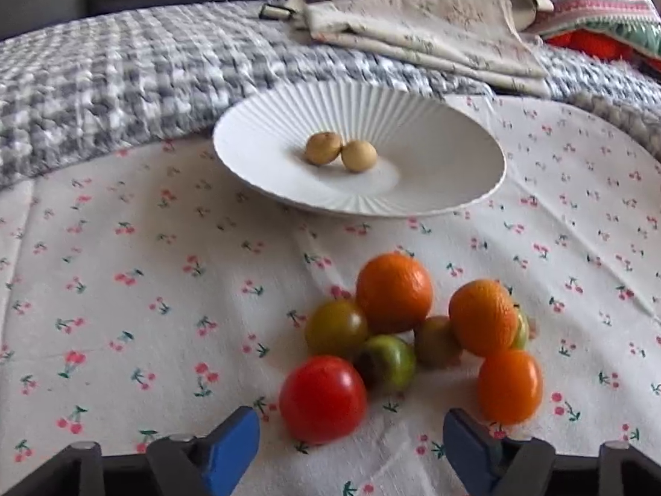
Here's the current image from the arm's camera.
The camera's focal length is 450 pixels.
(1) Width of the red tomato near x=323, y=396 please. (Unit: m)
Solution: Approximately 0.036 m
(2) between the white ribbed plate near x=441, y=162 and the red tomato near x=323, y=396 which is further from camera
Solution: The white ribbed plate
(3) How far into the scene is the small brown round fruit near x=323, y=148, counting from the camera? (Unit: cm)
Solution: Approximately 33.0 cm
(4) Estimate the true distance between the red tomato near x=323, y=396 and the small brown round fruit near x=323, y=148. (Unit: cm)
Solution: Approximately 22.1 cm
